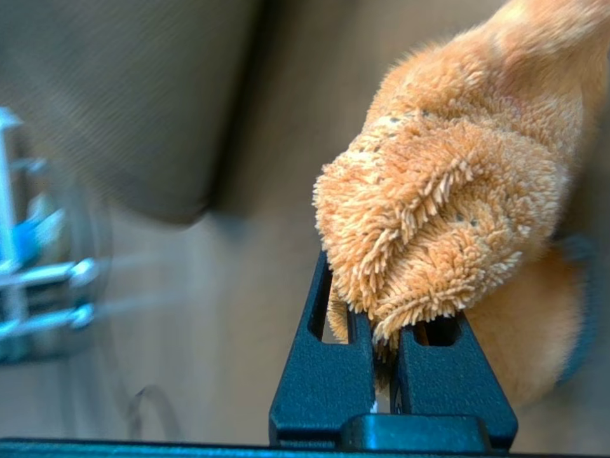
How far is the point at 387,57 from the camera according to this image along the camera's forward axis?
23.0 centimetres

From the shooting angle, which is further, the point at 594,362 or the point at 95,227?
the point at 95,227

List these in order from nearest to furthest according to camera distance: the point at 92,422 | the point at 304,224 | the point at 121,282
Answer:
the point at 304,224
the point at 121,282
the point at 92,422

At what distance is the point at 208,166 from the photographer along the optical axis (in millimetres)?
366

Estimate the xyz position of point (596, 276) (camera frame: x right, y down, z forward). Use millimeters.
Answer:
(122, 20, 159)

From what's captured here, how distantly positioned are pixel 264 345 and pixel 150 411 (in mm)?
492

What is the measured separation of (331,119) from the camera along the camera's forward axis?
27.5cm

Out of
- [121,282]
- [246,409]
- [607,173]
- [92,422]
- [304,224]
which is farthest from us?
[92,422]

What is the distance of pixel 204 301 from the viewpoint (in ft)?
1.64

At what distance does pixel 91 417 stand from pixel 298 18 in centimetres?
148.8

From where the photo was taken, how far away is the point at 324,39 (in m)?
0.27

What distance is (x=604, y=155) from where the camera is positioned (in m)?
0.15

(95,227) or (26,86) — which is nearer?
(26,86)

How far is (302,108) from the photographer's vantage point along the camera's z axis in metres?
0.30

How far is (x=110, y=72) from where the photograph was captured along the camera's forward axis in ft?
0.84

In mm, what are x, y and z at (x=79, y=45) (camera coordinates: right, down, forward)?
(-127, -104, 241)

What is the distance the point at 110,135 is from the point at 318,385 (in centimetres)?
27.1

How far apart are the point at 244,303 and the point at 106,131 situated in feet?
0.68

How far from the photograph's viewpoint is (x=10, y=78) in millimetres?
251

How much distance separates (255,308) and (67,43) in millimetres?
259

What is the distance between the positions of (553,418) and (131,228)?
0.67m

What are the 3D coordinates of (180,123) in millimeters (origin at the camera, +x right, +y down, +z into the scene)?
(-91, -77, 307)

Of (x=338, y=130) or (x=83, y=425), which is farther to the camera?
(x=83, y=425)
